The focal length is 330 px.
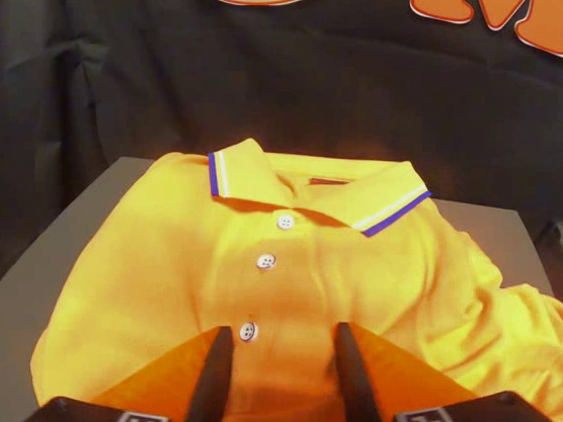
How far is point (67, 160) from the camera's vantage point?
684mm

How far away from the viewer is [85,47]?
547 millimetres

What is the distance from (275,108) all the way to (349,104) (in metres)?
0.15

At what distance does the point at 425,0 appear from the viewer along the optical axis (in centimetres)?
42.2

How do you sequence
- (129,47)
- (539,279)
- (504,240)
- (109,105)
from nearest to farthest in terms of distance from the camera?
(539,279) < (504,240) < (129,47) < (109,105)

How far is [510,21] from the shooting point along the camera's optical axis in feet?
1.30

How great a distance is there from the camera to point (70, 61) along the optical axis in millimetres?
540

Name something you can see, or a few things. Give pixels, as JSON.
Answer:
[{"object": "yellow polo shirt", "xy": [286, 303]}, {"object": "grey worktop", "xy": [3, 333]}]

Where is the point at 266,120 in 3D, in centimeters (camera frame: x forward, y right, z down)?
(67.8, -3.2, -22.2)

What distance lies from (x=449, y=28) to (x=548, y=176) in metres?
0.49

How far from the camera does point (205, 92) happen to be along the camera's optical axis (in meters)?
0.66

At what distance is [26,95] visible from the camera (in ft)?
1.60

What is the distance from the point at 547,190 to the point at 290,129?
695 mm

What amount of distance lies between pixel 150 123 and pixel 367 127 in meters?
0.52

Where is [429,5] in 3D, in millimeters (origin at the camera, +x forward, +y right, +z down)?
(428, 270, -426)

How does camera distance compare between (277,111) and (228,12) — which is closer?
(228,12)

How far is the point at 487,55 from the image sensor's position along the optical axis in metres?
0.47

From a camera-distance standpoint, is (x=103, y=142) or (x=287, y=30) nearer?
(x=287, y=30)
